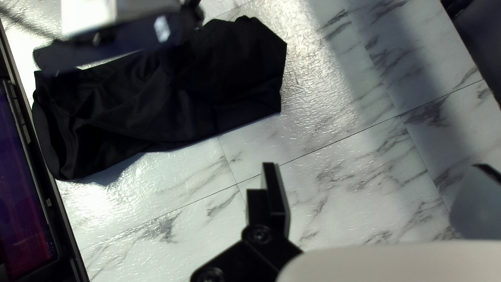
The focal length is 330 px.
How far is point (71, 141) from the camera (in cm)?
60.0
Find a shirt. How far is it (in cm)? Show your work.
Pixel: (172, 106)
Edges: (45, 129), (285, 58)
Size in the image = √((285 − 45)² + (129 − 58)²) = 250 px
Physical size ≈ 45.0 cm
Depth = focal length × physical size ÷ size in the image = 330 × 45.0 ÷ 250 = 59.4 cm
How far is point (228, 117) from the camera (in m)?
0.582
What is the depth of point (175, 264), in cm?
57.2
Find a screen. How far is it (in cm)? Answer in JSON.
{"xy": [12, 181], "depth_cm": 63.7}
